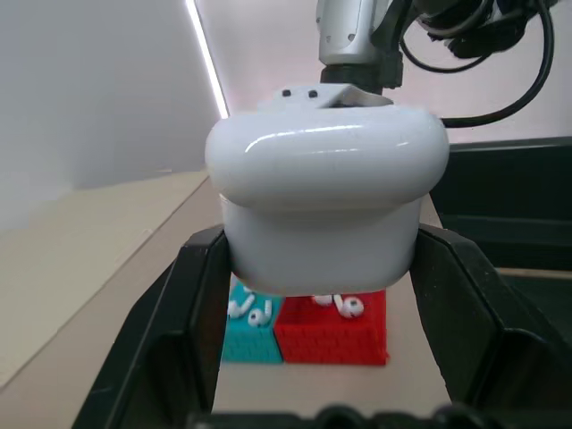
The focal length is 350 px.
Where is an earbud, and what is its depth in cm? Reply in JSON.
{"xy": [256, 317], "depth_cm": 27.6}
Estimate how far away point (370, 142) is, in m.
0.068
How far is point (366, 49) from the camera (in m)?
0.248
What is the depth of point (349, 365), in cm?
23.2
